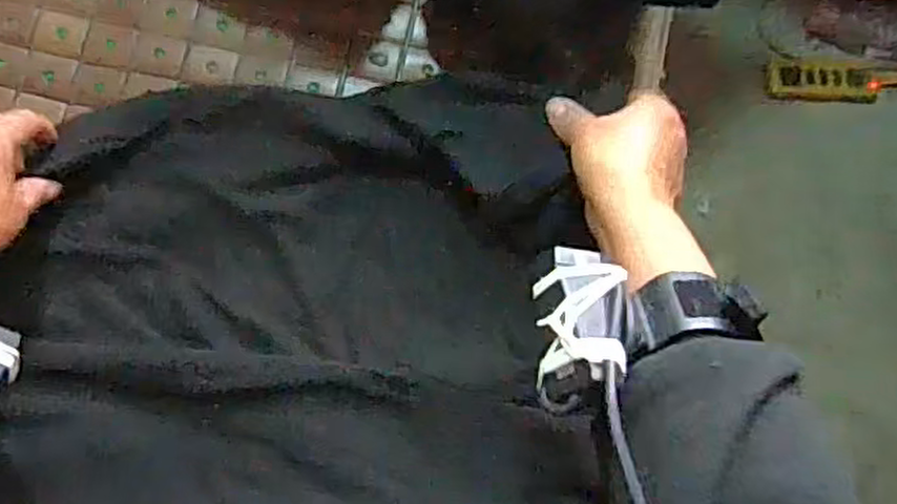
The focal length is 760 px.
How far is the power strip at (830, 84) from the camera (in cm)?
123.4
